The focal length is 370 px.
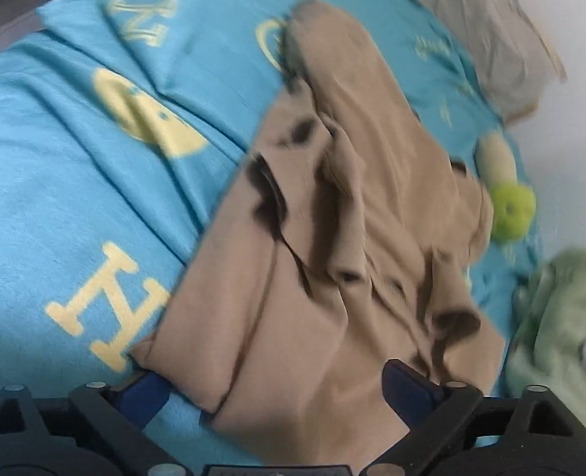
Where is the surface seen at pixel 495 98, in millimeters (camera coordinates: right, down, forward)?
(609, -433, 953)

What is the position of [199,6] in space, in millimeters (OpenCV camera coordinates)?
(-60, -159, 213)

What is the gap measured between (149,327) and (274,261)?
0.064 m

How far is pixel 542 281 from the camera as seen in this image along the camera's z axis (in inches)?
20.81

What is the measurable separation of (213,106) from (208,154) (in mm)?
36

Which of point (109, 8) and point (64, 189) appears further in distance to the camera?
point (109, 8)

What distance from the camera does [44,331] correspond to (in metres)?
0.119

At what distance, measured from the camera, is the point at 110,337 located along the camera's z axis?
136 millimetres

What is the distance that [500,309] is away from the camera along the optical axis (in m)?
0.502

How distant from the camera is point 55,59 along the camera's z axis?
15.9cm

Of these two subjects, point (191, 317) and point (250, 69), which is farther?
point (250, 69)

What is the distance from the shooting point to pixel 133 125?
0.170 m

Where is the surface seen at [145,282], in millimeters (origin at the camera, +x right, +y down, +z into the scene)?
(-65, 19, 155)

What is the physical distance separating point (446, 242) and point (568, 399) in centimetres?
29.0

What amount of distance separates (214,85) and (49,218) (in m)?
0.128

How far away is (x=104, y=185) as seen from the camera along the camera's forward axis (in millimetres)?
157

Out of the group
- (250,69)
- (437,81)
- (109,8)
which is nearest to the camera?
(109,8)

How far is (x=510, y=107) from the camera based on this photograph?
97.9 centimetres

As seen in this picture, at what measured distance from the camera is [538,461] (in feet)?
0.170

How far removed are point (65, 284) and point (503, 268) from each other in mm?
613

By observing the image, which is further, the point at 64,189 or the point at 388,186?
the point at 388,186

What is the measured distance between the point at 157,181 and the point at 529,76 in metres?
1.180

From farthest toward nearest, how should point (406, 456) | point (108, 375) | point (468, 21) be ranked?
1. point (468, 21)
2. point (108, 375)
3. point (406, 456)
